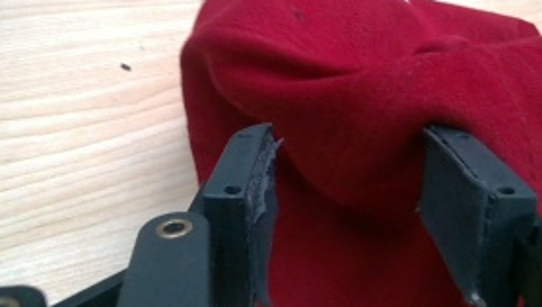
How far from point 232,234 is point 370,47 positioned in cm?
8.3

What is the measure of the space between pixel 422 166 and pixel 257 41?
0.06m

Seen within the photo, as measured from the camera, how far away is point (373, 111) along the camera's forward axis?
96 millimetres

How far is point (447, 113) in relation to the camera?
0.306ft

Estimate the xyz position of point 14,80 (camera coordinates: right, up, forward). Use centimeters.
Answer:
(-13.9, 4.0, 23.8)

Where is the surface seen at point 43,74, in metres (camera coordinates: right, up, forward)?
(-0.125, 0.044, 0.242)

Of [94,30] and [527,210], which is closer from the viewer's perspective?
[527,210]

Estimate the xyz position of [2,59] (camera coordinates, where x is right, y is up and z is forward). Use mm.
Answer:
(-151, 54, 248)

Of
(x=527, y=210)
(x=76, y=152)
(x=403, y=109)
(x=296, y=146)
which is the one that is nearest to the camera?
(x=527, y=210)

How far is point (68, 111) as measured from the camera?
0.743 feet

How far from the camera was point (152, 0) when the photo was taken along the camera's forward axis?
0.29 meters

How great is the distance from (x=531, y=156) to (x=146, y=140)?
0.571 feet

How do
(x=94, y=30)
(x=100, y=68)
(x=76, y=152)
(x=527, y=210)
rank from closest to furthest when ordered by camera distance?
(x=527, y=210)
(x=76, y=152)
(x=100, y=68)
(x=94, y=30)

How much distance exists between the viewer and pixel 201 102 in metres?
0.17

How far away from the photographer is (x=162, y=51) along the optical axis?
258 mm

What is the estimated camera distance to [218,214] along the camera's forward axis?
7.5 centimetres

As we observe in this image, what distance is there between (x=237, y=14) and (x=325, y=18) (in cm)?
2.8

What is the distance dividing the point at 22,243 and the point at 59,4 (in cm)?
17.0

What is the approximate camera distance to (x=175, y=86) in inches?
9.48

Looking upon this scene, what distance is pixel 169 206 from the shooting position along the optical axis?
194mm

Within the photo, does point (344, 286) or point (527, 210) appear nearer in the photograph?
point (527, 210)

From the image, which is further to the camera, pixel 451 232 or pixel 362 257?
pixel 362 257

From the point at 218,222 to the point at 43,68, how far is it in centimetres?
21.5
